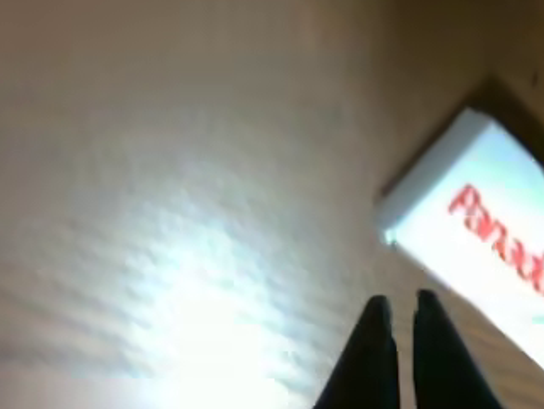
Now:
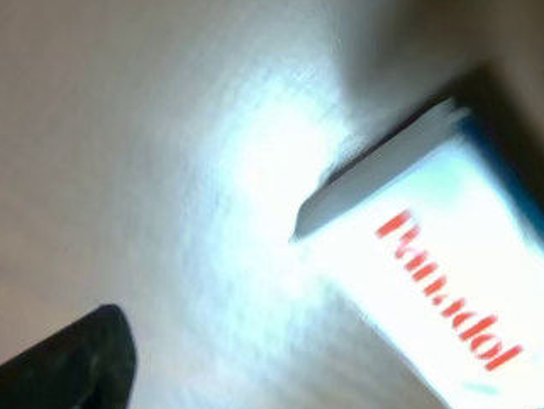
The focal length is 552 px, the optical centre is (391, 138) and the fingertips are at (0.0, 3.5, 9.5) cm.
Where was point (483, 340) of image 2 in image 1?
[541, 278]
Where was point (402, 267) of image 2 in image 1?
[472, 231]
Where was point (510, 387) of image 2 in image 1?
out of view
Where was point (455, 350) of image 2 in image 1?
[521, 291]
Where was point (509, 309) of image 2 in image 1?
out of view
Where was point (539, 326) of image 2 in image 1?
out of view
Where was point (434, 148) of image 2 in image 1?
[479, 132]
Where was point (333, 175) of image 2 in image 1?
[390, 180]
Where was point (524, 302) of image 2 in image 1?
out of view
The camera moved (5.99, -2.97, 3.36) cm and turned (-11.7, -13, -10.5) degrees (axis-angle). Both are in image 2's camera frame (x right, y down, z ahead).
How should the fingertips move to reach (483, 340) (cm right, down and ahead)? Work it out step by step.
Same point in image 1: (541, 278)
Lens distortion: small
With the camera's turn undone = (541, 278) rotated by (11.7, 13, 10.5) degrees = (658, 207)
Shift in x = 658 - 483 = 175 px
Pixels from centre = 658 - 391 = 267 px
Depth = (focal length * move right - pixels from centre * move ahead) / shift = (552 * 5.99 - 267 * 3.36) / 175 = (3306.48 - 897.12) / 175 = 2409.36 / 175 = 13.8 cm
Right of the camera = (x - centre x) * depth / focal length = (483 - 391) * 13.8 / 552 = 2.3 cm
Down from the camera = (y - centre y) * depth / focal length = (340 - 138) * 13.8 / 552 = 5.1 cm
Offset = (right, down, depth) - fingertips = (2.3, 5.1, 13.8) - (0.0, 3.5, 9.5) = (2.3, 1.6, 4.3) cm
Would closing now pinch that exact spot? no
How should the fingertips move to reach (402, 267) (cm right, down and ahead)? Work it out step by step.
Same point in image 1: (472, 231)
Lens distortion: small
With the camera's turn undone = (472, 231) rotated by (11.7, 13, 10.5) degrees = (595, 145)
Shift in x = 595 - 402 = 193 px
Pixels from centre = 595 - 391 = 204 px
Depth = (focal length * move right - pixels from centre * move ahead) / shift = (552 * 5.99 - 204 * 3.36) / 193 = (3306.48 - 685.44) / 193 = 2621.04 / 193 = 13.6 cm
Right of the camera = (x - centre x) * depth / focal length = (402 - 391) * 13.6 / 552 = 0.3 cm
Down from the camera = (y - centre y) * depth / focal length = (267 - 138) * 13.6 / 552 = 3.2 cm
Offset = (right, down, depth) - fingertips = (0.3, 3.2, 13.6) - (0.0, 3.5, 9.5) = (0.3, -0.3, 4.1) cm
Would closing now pinch that exact spot? no
